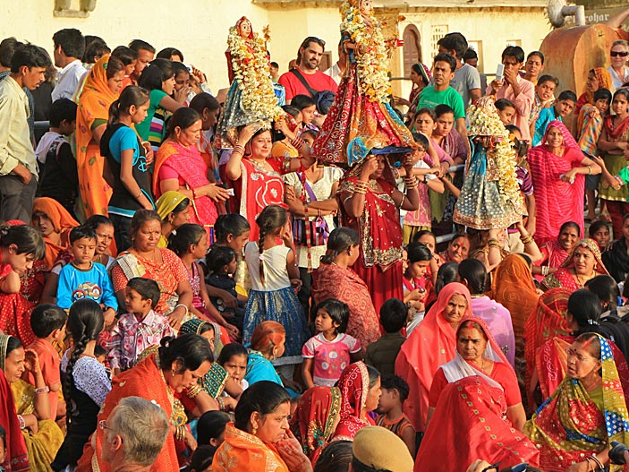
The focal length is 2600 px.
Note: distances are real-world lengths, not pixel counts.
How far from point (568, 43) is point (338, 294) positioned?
15510 millimetres

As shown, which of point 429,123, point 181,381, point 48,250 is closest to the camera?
point 181,381

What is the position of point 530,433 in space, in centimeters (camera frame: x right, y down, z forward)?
(119, 108, 1432)

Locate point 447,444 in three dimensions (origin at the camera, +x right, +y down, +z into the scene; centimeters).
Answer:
(67, 105, 1311)

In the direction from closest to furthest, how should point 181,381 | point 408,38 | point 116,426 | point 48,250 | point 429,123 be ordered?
point 116,426 → point 181,381 → point 48,250 → point 429,123 → point 408,38

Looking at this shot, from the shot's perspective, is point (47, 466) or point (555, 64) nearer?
point (47, 466)

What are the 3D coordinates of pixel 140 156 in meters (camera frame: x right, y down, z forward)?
(-1.25, -0.57, 18.79)

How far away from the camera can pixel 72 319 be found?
45.8 ft

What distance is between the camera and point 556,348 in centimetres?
1560

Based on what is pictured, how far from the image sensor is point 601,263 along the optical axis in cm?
1976

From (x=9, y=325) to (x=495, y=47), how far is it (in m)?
37.2

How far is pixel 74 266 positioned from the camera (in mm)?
16333

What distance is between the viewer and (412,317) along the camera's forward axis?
59.8 ft

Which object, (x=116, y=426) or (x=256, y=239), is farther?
(x=256, y=239)

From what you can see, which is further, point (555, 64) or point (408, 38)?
point (408, 38)

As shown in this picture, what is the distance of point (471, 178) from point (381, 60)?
2856mm

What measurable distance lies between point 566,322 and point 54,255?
361 cm

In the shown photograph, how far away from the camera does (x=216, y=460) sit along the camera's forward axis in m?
11.5

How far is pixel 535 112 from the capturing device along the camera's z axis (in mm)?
26571

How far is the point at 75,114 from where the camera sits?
20.1 metres

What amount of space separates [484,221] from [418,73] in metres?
5.66

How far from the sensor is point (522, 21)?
174ft

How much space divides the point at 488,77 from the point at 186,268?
33.3m
